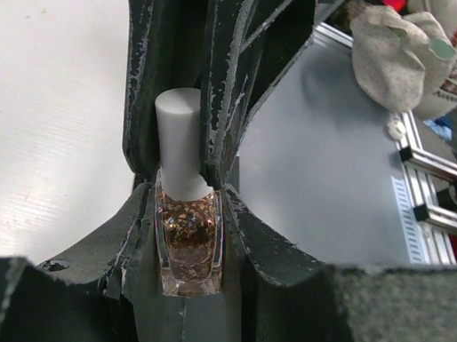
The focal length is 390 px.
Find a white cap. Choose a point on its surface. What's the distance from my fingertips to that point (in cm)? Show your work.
Where the fingertips would meet: pixel (191, 193), depth ≈ 14.9 cm
White cap: pixel (178, 102), depth ≈ 10.5 cm
Ahead = object depth - fingertip depth = 10.5 - 14.9 = -4.4 cm
Right of the fingertips ≈ -0.3 cm
Down from the fingertips ≈ -3.0 cm
Distance = √(ahead² + right² + down²) = √((-4.4)² + (-0.3)² + (-3.0)²) = 5.3 cm
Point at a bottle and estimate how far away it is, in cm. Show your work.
Pixel: (188, 222)
Edge pixels: (156, 192), (217, 192)
Size in pixels = 217 - 156 = 61 px
Real size ≈ 1.9 cm
Depth = focal length · real size / size in pixels = 390 · 1.9 / 61 = 12.1 cm
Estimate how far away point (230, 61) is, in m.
0.097
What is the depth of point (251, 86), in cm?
12.6
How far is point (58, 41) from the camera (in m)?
0.517
